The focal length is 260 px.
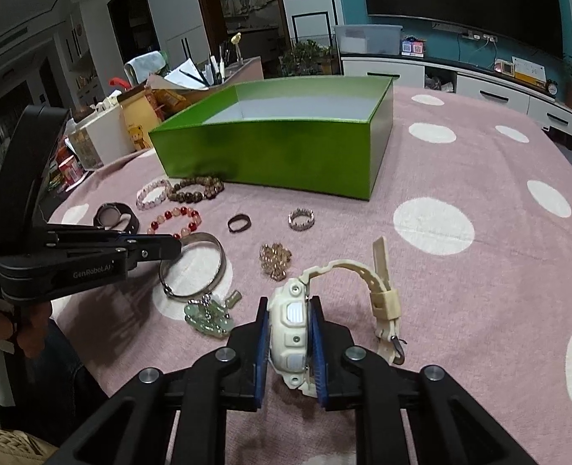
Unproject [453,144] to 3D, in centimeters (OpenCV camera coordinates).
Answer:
(22.5, -12.1, 28.2)

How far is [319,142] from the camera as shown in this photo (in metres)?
0.203

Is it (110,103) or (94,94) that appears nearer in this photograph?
(110,103)

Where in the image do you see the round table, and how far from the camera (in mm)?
(484, 260), 152 mm

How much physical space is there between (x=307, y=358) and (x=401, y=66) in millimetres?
1934

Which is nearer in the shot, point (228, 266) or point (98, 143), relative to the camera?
point (228, 266)

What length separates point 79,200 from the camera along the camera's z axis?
36.1 centimetres

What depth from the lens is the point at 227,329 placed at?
0.487 feet

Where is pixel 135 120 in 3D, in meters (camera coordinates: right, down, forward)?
(-0.301, -0.225, 0.419)

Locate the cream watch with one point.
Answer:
(293, 327)

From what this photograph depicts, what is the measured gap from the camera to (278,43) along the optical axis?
323.3 centimetres

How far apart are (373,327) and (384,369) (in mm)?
80

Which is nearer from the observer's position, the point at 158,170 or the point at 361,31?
the point at 158,170

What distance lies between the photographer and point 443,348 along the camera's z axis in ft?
0.388

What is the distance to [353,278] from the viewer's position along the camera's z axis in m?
0.168

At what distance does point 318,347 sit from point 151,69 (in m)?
0.839

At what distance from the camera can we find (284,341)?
0.096 m

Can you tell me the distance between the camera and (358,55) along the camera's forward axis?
1479mm

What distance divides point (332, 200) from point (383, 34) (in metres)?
1.820
